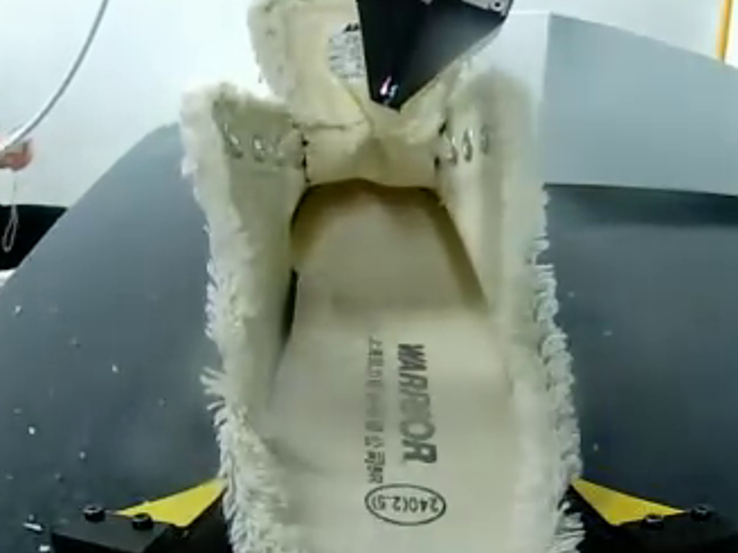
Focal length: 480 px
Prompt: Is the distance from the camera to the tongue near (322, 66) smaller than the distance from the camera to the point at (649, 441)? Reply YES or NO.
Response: NO

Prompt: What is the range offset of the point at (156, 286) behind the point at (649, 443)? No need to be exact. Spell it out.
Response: four inches

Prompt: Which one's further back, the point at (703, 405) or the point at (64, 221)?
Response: the point at (64, 221)

